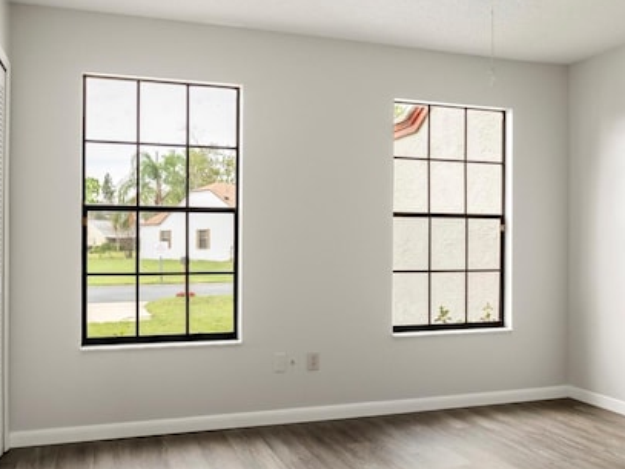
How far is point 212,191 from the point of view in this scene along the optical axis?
4.65 meters

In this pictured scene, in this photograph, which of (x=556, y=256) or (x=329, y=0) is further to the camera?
(x=556, y=256)

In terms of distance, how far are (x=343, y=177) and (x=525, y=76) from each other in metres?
1.71

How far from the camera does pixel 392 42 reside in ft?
15.8

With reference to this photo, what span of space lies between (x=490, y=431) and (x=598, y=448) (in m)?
0.67

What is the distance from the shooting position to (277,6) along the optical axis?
416cm

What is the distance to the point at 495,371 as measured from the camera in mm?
5133

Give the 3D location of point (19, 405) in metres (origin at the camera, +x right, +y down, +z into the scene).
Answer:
(-1.69, 0.99, 4.19)

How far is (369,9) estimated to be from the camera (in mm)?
4167

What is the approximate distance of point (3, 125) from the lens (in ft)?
13.1

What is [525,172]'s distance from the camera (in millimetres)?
5237

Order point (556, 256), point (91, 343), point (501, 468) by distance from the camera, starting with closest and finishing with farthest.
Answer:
point (501, 468) < point (91, 343) < point (556, 256)

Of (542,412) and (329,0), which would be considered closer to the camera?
(329,0)

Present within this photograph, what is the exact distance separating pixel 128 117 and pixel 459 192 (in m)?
2.43

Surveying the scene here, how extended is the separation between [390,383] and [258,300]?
112 centimetres

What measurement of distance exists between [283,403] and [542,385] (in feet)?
6.78

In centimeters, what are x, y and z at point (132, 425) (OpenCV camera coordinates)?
(-109, 116, 435)

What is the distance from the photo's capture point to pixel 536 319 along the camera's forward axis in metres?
5.26

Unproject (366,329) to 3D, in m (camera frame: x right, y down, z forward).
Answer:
(0.38, 0.66, 4.82)

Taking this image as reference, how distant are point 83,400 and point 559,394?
11.3 feet

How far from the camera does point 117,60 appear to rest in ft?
14.4

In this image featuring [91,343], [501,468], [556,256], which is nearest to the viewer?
[501,468]

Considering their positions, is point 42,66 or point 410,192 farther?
point 410,192
